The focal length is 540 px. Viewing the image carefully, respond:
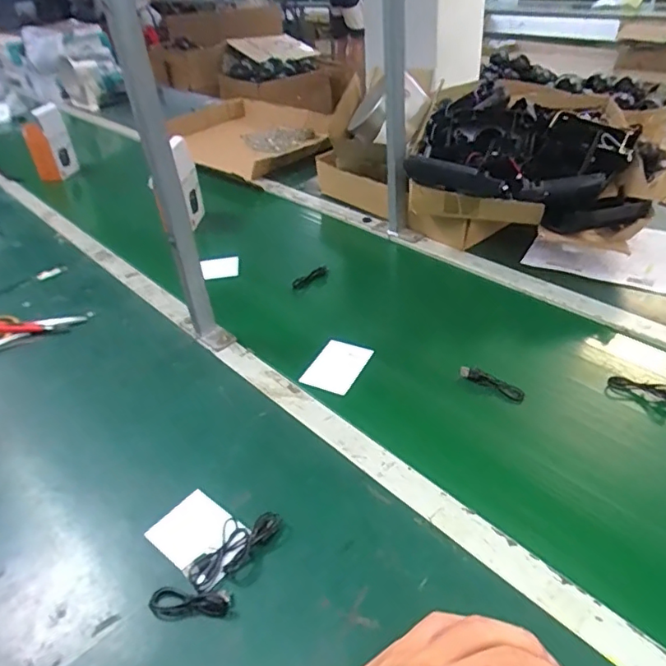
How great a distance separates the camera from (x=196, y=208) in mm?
1125

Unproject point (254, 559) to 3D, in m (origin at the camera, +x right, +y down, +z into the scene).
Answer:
(-0.076, 0.220, 0.521)

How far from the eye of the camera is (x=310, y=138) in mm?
1509

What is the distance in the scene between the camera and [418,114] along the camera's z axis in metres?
1.027

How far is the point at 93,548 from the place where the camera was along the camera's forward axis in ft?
1.769

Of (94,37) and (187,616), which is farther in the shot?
(94,37)

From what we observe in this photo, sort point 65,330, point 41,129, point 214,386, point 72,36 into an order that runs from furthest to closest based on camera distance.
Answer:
point 72,36 > point 41,129 > point 65,330 > point 214,386

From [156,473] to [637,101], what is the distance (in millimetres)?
2429

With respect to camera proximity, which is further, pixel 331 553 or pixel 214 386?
pixel 214 386

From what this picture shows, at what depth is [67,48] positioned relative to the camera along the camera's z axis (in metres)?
2.004

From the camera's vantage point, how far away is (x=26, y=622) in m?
0.482

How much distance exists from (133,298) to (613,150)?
872 mm

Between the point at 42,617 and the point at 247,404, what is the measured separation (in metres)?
0.303

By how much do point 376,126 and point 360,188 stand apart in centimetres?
17.3

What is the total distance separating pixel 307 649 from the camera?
1.516 feet

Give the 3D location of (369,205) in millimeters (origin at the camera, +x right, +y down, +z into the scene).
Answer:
(83, -291, 1223)

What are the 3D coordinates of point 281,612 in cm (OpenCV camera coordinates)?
(-4.6, 24.9, 47.8)

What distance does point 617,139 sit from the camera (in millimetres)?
958

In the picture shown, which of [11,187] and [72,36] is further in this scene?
[72,36]

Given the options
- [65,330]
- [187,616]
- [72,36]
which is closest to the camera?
[187,616]

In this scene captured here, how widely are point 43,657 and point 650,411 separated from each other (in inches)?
27.33

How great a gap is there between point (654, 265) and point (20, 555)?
0.955 m

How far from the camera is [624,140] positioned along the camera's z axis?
951 mm
